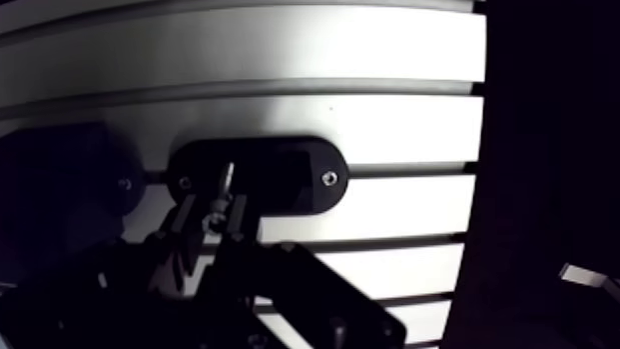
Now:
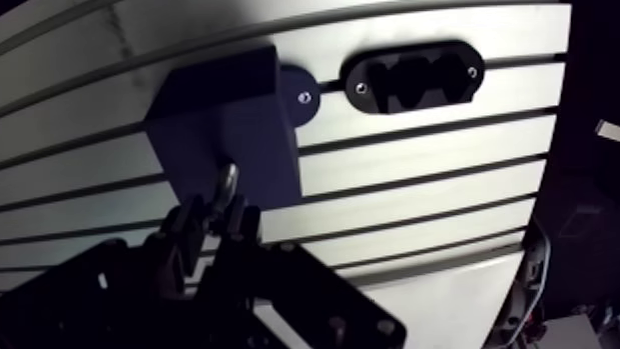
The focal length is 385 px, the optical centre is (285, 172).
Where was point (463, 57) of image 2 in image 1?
[319, 158]
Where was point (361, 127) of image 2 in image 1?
hidden
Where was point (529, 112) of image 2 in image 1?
[425, 240]
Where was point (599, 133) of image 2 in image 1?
[563, 277]
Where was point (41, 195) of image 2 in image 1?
out of view
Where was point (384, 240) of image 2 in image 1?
out of view
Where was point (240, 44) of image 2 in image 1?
[74, 114]
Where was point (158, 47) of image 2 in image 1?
[9, 103]
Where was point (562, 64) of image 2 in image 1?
[472, 177]
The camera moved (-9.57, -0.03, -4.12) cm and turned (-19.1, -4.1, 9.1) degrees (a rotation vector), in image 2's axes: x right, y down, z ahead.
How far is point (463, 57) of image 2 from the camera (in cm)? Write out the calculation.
Match in image 1: (319, 158)
Lens distortion: too large to triangulate
Depth by eye ≈ 23.4 cm
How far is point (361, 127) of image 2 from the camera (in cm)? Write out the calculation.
Match in image 1: hidden, so can't triangulate
Depth by eye ≈ 28.1 cm
